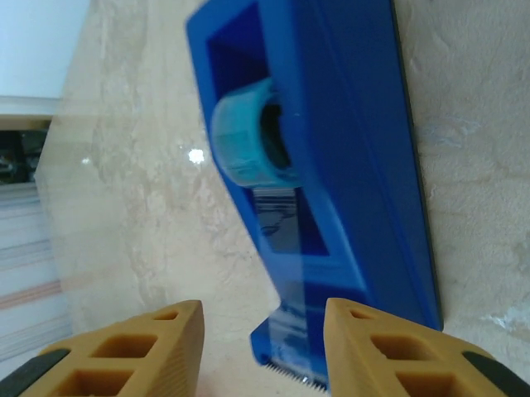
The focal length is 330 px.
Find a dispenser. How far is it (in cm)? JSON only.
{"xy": [331, 149], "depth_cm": 10.1}
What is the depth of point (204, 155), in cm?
25.4
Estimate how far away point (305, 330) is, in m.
0.113
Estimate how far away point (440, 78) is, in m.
0.128
